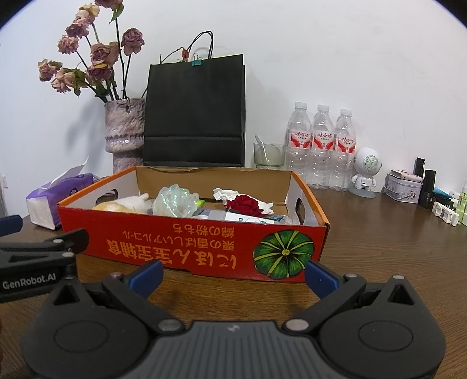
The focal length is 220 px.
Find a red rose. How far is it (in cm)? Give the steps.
Position in the image: (245, 205)
Edges: (226, 200), (259, 208)
Apparent size = sqrt((259 - 226)^2 + (208 - 200)^2) = 34 px
Actual size: about 5.2 cm
Depth = focal length * actual size / apparent size = 220 * 5.2 / 34 = 33.6 cm
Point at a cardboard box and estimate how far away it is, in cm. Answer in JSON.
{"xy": [211, 247], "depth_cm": 21.0}
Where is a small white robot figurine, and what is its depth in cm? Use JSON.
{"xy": [367, 165], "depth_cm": 49.5}
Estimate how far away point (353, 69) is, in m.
0.46
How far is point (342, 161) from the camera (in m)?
0.52
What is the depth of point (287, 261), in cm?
20.7
